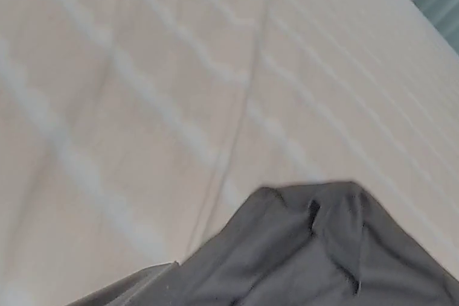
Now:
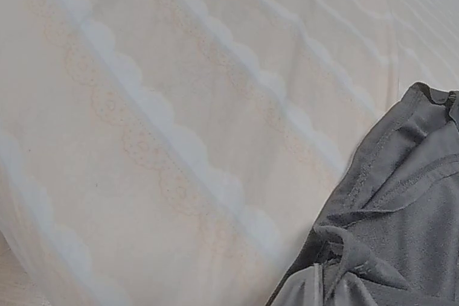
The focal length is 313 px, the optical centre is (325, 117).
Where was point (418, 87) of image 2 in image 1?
[263, 192]
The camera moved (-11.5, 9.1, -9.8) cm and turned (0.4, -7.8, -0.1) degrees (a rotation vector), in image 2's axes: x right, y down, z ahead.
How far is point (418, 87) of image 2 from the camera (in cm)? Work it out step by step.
Same point in image 1: (263, 192)
Lens distortion: small
Without the rotation = (263, 192) rotated by (-0.4, 7.8, 0.1) degrees = (306, 193)
Shift in x = 306 - 418 = -112 px
Pixels from centre = 306 - 325 = -19 px
Depth = (focal length × move right - pixels from centre × move ahead) / shift = (313 × (-11.5) - (-19) × (-9.8)) / (-112) = (-3599.5 - 186.2) / (-112) = -3785.7 / (-112) = 33.8 cm
